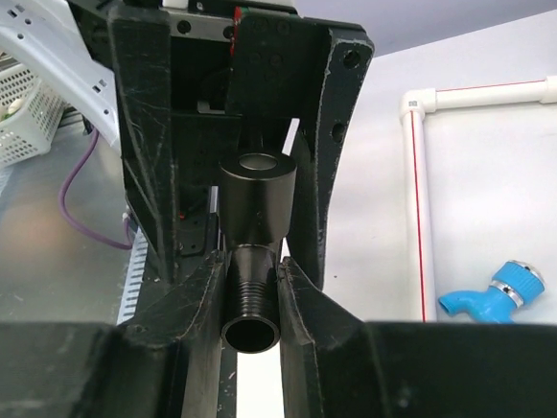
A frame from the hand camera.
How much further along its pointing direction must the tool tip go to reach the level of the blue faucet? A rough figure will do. Approximately 9 cm.
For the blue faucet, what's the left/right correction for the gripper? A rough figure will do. Right 24 cm.
